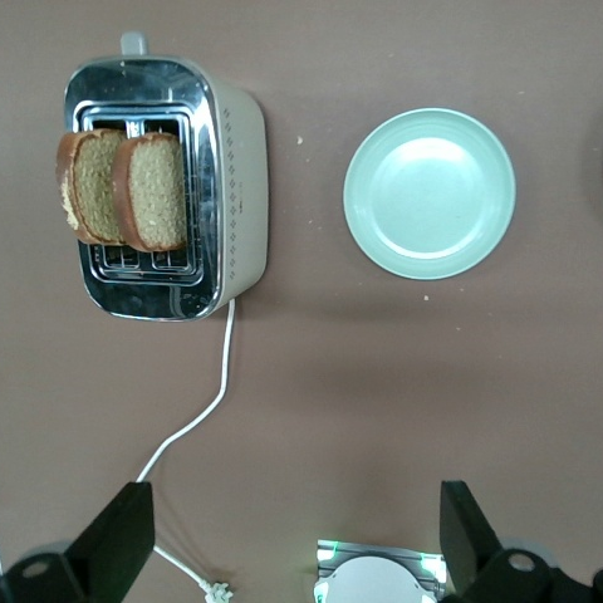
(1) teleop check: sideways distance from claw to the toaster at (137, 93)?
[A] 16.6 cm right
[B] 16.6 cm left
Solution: B
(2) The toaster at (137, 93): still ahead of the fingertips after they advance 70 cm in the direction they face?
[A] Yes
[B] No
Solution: B
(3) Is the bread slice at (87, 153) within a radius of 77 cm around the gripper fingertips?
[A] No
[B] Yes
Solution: B
